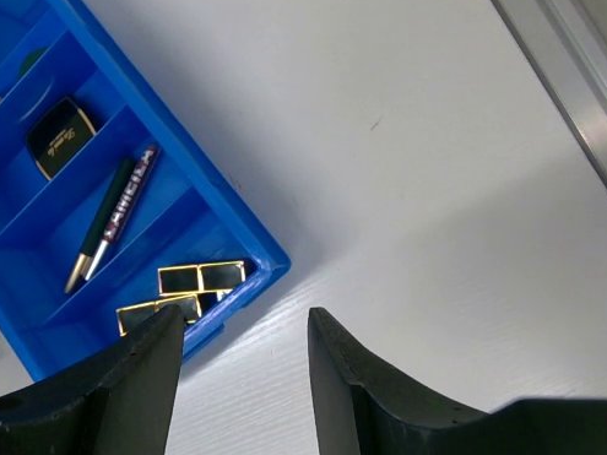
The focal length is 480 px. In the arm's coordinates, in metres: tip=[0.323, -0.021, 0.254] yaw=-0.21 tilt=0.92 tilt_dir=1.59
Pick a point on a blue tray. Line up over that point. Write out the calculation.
Blue tray: pixel (12, 227)
Going straight down, the gripper lands at: (344, 285)
Offset right in the image: about -0.258 m
Offset up in the image: about 0.047 m
Image right, in the arm's axes = (cos(yaw), sin(yaw)) = (cos(-0.21), sin(-0.21)) = (0.978, -0.208)
Image up, in the arm's axes = (-sin(yaw), cos(yaw)) = (0.208, 0.978)
Move = offset right * image right + offset up * image up = -0.258 * (0.978, -0.208) + 0.047 * (0.208, 0.978) = (-0.243, 0.100) m
New position = tip + move = (0.323, -0.021) + (-0.243, 0.100) = (0.080, 0.079) m
Distance to move = sqrt((-0.243)^2 + 0.100^2) = 0.263 m
Lined up before moving (within 0.02 m)? 0.263 >= 0.02, so no
